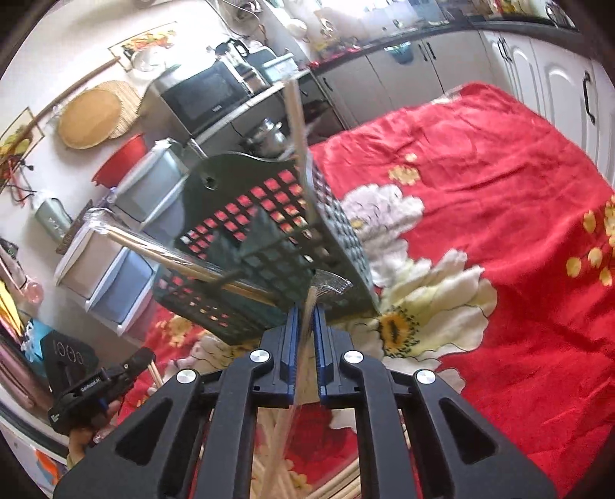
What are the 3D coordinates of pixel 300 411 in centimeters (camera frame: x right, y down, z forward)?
(-0.4, 12.7, 15.8)

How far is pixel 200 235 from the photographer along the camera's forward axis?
22.7 cm

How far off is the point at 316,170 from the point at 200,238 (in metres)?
0.15

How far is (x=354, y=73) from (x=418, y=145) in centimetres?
150.7

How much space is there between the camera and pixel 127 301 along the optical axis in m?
0.70

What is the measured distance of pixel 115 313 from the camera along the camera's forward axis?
2.169ft

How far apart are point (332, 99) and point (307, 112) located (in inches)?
11.42

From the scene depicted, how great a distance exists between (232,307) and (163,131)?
1.10 meters

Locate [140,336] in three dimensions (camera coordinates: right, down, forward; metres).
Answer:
(-0.649, 0.328, 0.719)

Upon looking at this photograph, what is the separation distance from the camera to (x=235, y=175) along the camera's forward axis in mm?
183

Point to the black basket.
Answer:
(269,238)

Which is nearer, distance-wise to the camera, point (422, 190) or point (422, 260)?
point (422, 260)

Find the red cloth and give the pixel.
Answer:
(500, 161)

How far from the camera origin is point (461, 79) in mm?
958

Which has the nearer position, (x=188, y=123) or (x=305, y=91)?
(x=188, y=123)

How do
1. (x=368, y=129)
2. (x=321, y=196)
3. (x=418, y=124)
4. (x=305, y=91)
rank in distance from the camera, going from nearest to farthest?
1. (x=321, y=196)
2. (x=418, y=124)
3. (x=368, y=129)
4. (x=305, y=91)

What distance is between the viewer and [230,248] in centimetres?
21.7

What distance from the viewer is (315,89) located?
1.49 metres

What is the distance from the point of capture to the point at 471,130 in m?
0.25
